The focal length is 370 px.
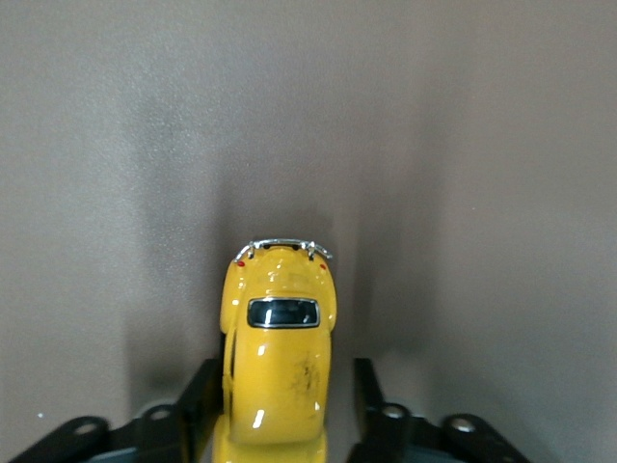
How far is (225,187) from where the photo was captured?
0.154 meters

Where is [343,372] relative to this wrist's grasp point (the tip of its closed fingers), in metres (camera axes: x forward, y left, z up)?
(0.008, -0.025, -0.001)

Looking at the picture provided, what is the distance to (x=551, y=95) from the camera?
0.174 m

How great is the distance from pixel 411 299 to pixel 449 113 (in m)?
0.086

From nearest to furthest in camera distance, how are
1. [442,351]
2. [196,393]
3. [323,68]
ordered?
[196,393] → [323,68] → [442,351]

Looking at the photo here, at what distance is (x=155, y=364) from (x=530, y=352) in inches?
7.09

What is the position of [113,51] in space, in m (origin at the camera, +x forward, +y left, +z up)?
(0.141, 0.075, 0.070)

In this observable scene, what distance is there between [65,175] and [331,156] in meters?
0.105

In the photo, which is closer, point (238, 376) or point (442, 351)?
point (238, 376)

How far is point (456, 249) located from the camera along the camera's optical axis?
6.87 inches

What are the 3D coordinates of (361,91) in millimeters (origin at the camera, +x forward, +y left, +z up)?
(158, -21, 61)

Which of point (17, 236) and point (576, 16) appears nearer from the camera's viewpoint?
point (17, 236)

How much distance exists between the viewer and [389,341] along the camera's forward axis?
0.174 metres

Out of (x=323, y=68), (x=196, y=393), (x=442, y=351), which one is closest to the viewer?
(x=196, y=393)

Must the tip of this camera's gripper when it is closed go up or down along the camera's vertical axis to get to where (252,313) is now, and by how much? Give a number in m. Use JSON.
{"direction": "up", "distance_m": 0.035}

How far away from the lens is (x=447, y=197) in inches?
6.71

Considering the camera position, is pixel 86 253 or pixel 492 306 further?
pixel 492 306

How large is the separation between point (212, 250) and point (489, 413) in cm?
16.0

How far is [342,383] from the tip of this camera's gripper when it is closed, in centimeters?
2.7

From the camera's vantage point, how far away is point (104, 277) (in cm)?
15.0

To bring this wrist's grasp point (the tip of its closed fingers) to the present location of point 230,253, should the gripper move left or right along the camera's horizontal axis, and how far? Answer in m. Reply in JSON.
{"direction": "left", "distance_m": 0.024}

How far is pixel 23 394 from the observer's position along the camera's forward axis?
0.150m

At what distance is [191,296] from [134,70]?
9.2 cm

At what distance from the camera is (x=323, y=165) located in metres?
0.159

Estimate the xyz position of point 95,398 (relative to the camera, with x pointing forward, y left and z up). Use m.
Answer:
(0.155, 0.090, -0.068)

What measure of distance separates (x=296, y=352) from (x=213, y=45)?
0.398ft

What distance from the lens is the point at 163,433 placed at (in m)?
0.103
